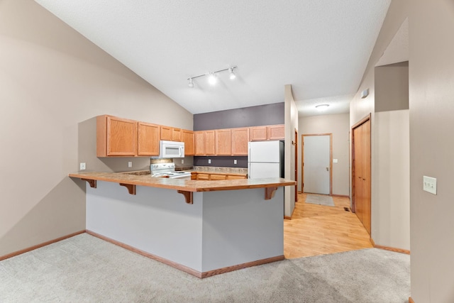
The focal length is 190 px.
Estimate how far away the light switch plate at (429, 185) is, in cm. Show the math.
Endpoints: (429, 176), (429, 193)
Actual size ≈ 12.5 cm
Size in the image = 193 - 176 = 17 px
Distance = focal length × actual size / size in the image = 190 × 12.5 / 17 = 139.7 cm
